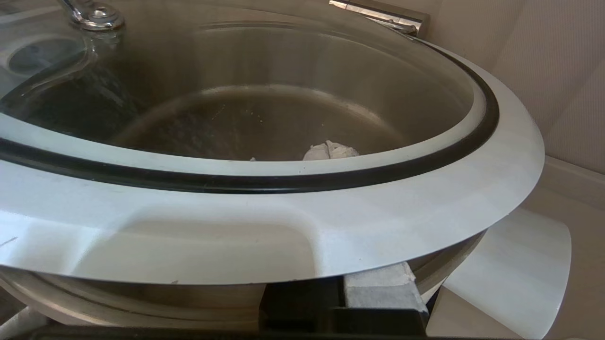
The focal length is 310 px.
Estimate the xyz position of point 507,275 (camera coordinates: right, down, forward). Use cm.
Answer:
(9.8, 5.0, 14.5)

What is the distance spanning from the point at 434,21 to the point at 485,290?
0.256m

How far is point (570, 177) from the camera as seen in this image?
1.080 feet

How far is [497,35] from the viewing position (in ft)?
0.903

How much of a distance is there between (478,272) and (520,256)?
2.2 cm

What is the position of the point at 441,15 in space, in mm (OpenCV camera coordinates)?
(132, -150, 289)

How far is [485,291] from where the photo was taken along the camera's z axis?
0.146 m

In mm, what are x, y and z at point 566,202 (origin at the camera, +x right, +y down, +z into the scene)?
(274, 33, 314)

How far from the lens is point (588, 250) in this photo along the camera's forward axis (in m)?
0.270

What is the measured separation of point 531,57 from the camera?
0.889ft

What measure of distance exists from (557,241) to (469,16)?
22.3cm

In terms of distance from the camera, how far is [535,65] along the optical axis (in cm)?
27.3

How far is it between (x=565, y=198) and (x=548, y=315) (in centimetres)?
24.8

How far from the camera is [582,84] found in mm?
266

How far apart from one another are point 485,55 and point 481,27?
0.026 meters

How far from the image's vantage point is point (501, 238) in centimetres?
15.3

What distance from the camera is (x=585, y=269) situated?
257 mm
